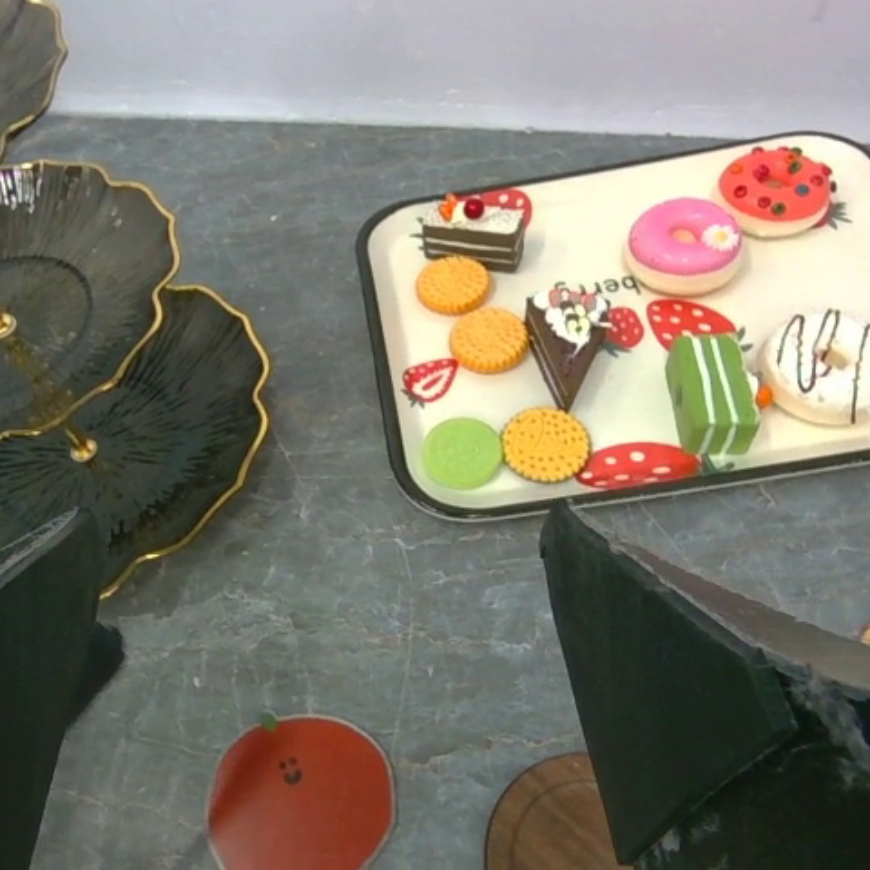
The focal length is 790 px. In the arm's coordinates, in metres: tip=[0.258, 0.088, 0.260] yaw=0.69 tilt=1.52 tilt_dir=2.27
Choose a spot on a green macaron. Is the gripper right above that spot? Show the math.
Green macaron: pixel (464, 448)
Going straight down, the gripper lands at: (411, 801)
Offset right in the picture ≈ 0.042 m
Offset up in the picture ≈ 0.181 m
Picture right, in the arm's axes = (cos(yaw), sin(yaw)) = (cos(0.69), sin(0.69)) = (0.771, 0.637)
Picture up, in the arm's axes = (-sin(yaw), cos(yaw)) = (-0.637, 0.771)
Move = offset right · picture right + offset up · picture up = 0.042 · (0.771, 0.637) + 0.181 · (-0.637, 0.771) = (-0.083, 0.166) m
Goal = tip + move = (0.258, 0.088) + (-0.083, 0.166) = (0.175, 0.254) m
Distance to move = √((-0.083)² + 0.166²) = 0.186 m
Lined up (within 0.02 m)? 0.186 ≥ 0.02, so no
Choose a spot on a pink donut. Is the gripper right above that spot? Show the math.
Pink donut: pixel (687, 236)
Going straight down, the gripper lands at: (411, 801)
Offset right in the picture ≈ 0.195 m
Offset up in the picture ≈ 0.316 m
Picture right, in the arm's axes = (cos(yaw), sin(yaw)) = (cos(0.69), sin(0.69)) = (0.771, 0.637)
Picture up, in the arm's axes = (-sin(yaw), cos(yaw)) = (-0.637, 0.771)
Move = offset right · picture right + offset up · picture up = 0.195 · (0.771, 0.637) + 0.316 · (-0.637, 0.771) = (-0.051, 0.368) m
Goal = tip + move = (0.258, 0.088) + (-0.051, 0.368) = (0.207, 0.456) m
Distance to move = √((-0.051)² + 0.368²) = 0.372 m
Lined up (within 0.02 m)? 0.372 ≥ 0.02, so no
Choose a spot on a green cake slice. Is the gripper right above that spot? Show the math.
Green cake slice: pixel (709, 379)
Going straight down, the gripper lands at: (411, 801)
Offset right in the picture ≈ 0.175 m
Offset up in the picture ≈ 0.198 m
Picture right, in the arm's axes = (cos(yaw), sin(yaw)) = (cos(0.69), sin(0.69)) = (0.771, 0.637)
Picture up, in the arm's axes = (-sin(yaw), cos(yaw)) = (-0.637, 0.771)
Move = offset right · picture right + offset up · picture up = 0.175 · (0.771, 0.637) + 0.198 · (-0.637, 0.771) = (0.009, 0.264) m
Goal = tip + move = (0.258, 0.088) + (0.009, 0.264) = (0.267, 0.352) m
Distance to move = √(0.009² + 0.264²) = 0.264 m
Lined up (within 0.02 m)? 0.264 ≥ 0.02, so no
